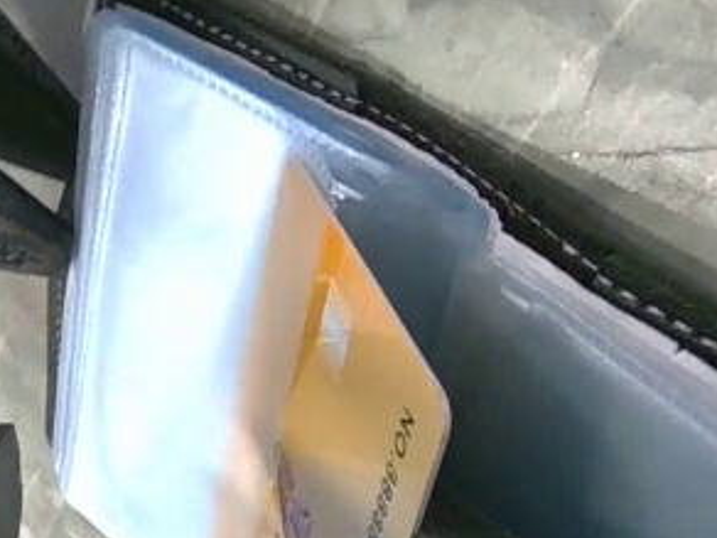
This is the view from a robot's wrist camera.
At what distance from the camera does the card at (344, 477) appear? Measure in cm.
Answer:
about 12.4 cm
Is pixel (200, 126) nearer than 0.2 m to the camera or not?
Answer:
yes
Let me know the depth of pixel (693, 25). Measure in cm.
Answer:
about 11.1 cm
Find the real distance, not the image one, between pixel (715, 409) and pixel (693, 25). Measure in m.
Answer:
about 0.038 m
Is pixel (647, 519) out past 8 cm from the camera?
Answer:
yes
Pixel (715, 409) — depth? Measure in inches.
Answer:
about 4.3 in
